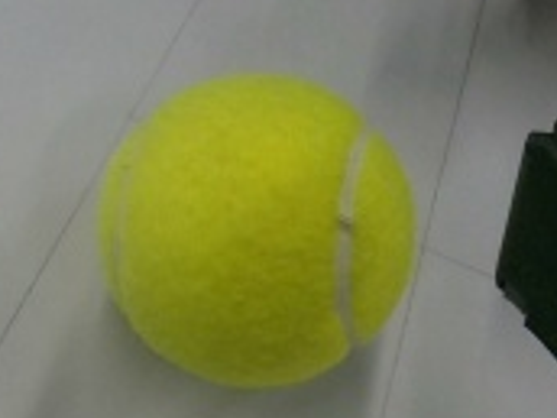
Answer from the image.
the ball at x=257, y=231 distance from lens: 12.3 centimeters
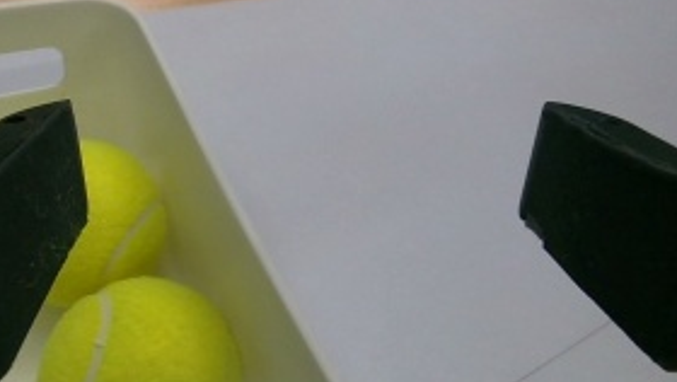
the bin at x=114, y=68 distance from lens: 21.1 centimeters
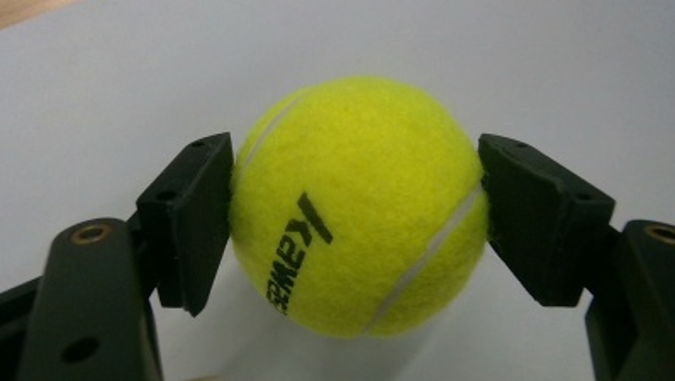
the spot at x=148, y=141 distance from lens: 15.7 centimeters
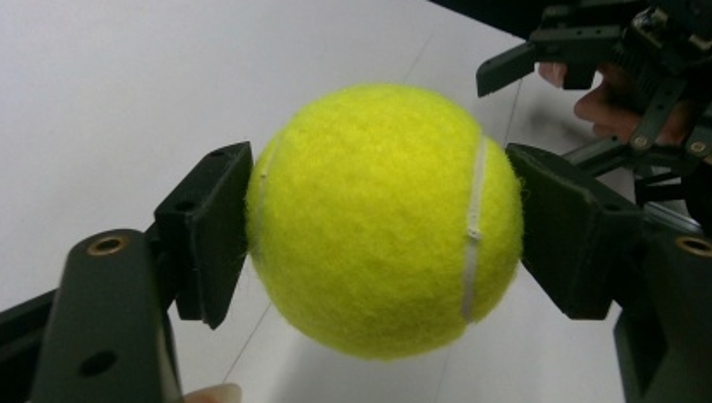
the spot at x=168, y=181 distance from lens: 21.1 centimeters
